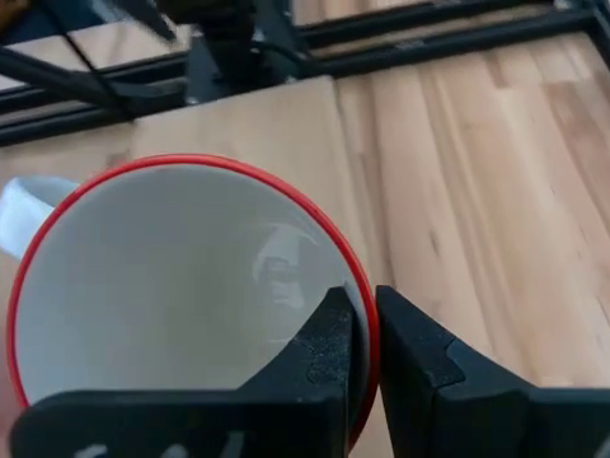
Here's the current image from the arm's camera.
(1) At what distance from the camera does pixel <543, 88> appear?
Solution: 39.0cm.
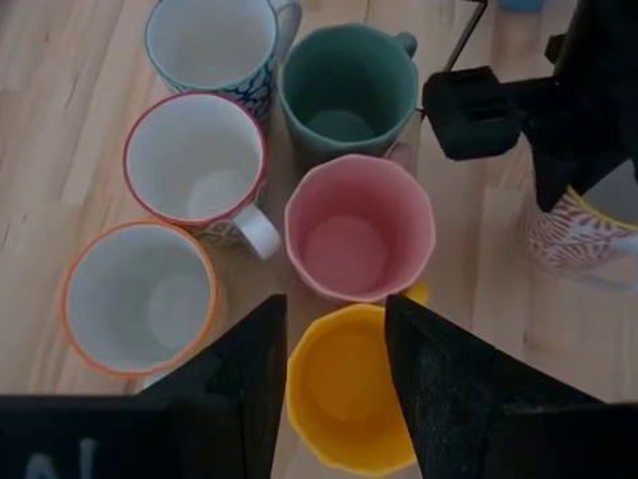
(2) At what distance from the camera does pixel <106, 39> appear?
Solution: 43.8cm.
